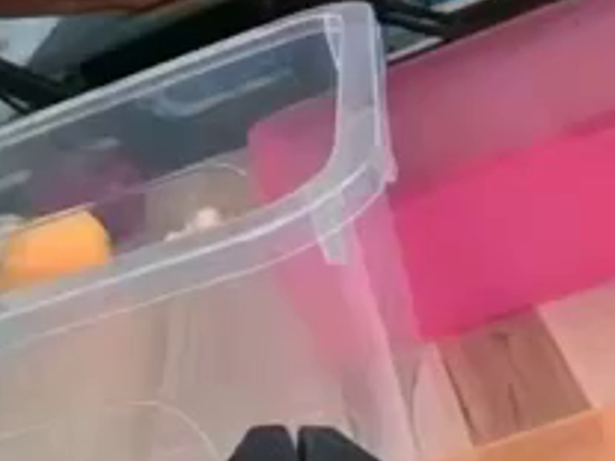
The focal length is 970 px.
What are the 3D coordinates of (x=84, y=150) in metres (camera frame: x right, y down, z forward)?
(-0.090, -0.032, 0.383)

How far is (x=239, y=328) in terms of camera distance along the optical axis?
0.730 ft

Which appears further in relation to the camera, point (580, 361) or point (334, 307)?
point (580, 361)

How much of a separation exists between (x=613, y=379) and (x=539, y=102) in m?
0.24

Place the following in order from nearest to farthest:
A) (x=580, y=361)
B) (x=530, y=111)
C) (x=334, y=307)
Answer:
(x=334, y=307)
(x=580, y=361)
(x=530, y=111)

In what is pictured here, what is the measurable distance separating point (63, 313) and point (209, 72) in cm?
17.6

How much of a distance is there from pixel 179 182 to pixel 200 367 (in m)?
0.17

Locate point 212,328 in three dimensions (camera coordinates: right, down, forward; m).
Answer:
(-0.022, 0.023, 0.222)

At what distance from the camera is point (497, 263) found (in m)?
0.40

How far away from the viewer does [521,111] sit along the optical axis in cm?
56.1

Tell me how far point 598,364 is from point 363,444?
0.524 feet

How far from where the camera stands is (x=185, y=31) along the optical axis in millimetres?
1027

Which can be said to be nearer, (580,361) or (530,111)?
(580,361)

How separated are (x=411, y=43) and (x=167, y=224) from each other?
1.333 feet

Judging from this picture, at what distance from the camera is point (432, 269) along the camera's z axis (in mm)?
402

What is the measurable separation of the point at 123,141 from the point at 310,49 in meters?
0.08

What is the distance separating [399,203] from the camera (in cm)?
39.2

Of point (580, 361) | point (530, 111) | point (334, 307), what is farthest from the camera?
point (530, 111)

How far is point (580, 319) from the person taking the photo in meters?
0.40

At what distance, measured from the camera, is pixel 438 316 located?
0.41 m

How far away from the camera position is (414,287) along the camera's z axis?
0.41 meters

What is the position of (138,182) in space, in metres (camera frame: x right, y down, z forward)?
(-0.069, -0.019, 0.388)

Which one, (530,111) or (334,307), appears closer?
(334,307)
